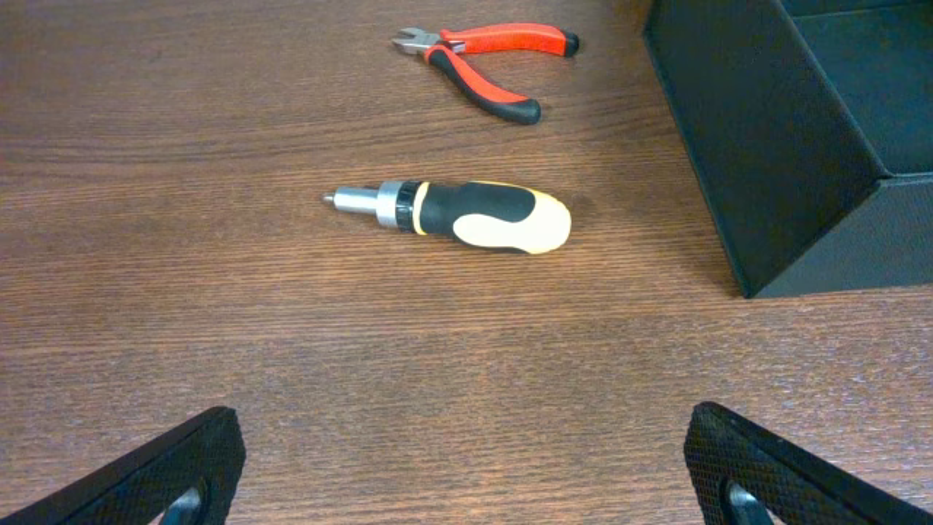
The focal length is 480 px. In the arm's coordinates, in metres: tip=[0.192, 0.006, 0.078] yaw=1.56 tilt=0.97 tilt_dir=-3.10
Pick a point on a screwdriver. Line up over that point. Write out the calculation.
Screwdriver: pixel (497, 216)
Spot straight below the gripper: (482, 476)
Error right in the image: about 0.008 m
Error up in the image: about 0.096 m
Image right, in the arm's axes = (cos(yaw), sin(yaw)) = (cos(1.56), sin(1.56)) = (0.011, 1.000)
Image up, in the arm's axes = (-sin(yaw), cos(yaw)) = (-1.000, 0.011)
Move = error right * image right + error up * image up = 0.008 * (0.011, 1.000) + 0.096 * (-1.000, 0.011) = (-0.096, 0.009) m
New position = tip + move = (0.192, 0.006) + (-0.096, 0.009) = (0.096, 0.015) m
Distance to move = sqrt((-0.096)^2 + 0.009^2) = 0.096 m
Lined up before the move (within 0.02 m)? 0.096 >= 0.02, so no
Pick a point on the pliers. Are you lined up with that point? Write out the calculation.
Pliers: pixel (503, 37)
Spot straight below the gripper: (482, 476)
Error right in the image: about 0.013 m
Error up in the image: about 0.237 m
Image right, in the arm's axes = (cos(yaw), sin(yaw)) = (cos(1.56), sin(1.56)) = (0.011, 1.000)
Image up, in the arm's axes = (-sin(yaw), cos(yaw)) = (-1.000, 0.011)
Move = error right * image right + error up * image up = 0.013 * (0.011, 1.000) + 0.237 * (-1.000, 0.011) = (-0.237, 0.016) m
New position = tip + move = (0.192, 0.006) + (-0.237, 0.016) = (-0.045, 0.022) m
Distance to move = sqrt((-0.237)^2 + 0.016^2) = 0.238 m
Lined up (within 0.02 m)? 0.238 >= 0.02, so no
